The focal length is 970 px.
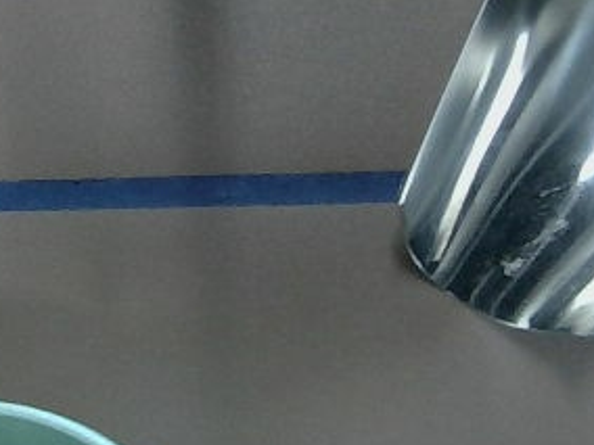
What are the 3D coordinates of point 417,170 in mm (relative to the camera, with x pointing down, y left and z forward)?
(-15, -35, 290)

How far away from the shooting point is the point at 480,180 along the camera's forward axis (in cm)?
28.9

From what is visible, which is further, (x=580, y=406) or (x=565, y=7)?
(x=580, y=406)

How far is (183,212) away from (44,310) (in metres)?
0.055

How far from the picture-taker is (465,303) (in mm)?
303

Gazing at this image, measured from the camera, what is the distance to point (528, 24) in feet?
0.918

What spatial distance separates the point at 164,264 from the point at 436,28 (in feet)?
0.371

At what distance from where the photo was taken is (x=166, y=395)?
30.3 centimetres

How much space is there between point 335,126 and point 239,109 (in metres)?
0.031

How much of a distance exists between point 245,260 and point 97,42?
8.5cm

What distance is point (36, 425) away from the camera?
0.889ft

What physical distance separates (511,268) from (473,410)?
0.046 metres

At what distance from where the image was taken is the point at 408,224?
0.297 metres

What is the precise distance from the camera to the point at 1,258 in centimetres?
30.5

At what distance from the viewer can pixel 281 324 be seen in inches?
11.97

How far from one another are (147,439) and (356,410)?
6.6 cm

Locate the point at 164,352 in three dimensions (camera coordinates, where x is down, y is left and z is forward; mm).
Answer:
(41, 42, 304)

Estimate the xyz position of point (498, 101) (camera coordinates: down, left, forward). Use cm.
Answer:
(-3.5, -5.7, 28.3)

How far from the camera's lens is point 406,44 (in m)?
0.308
